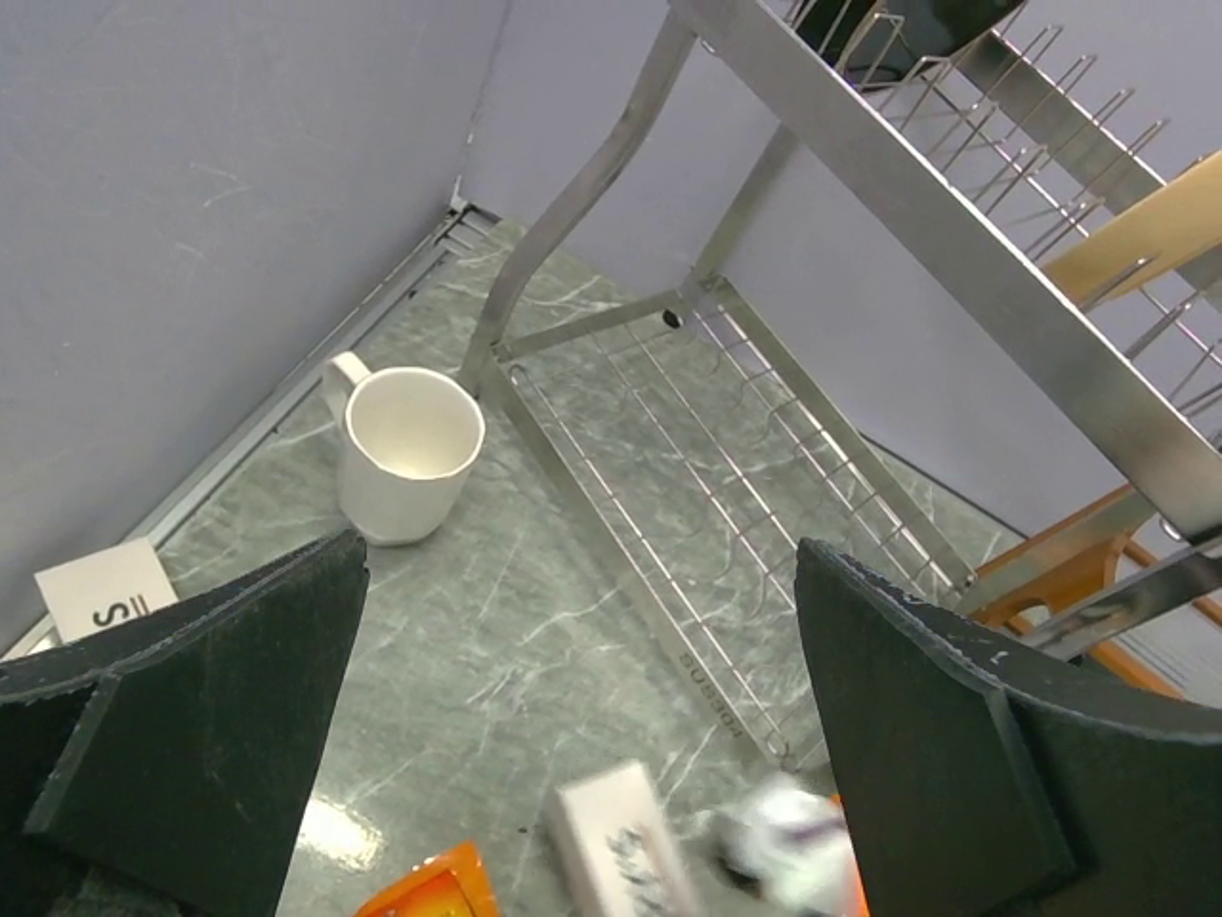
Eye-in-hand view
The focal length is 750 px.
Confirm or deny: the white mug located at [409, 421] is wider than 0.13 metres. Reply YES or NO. NO.
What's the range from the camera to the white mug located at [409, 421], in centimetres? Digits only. 49.0
